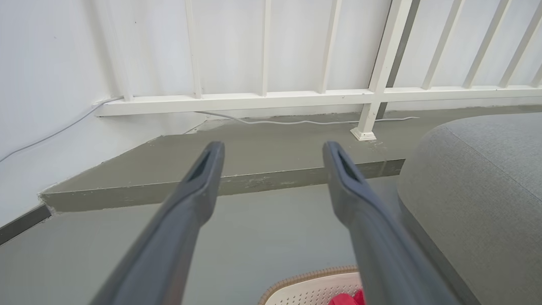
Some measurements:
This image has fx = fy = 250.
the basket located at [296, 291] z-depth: 44cm
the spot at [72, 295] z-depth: 51cm
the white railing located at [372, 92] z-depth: 82cm
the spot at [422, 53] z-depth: 98cm
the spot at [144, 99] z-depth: 69cm
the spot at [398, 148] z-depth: 89cm
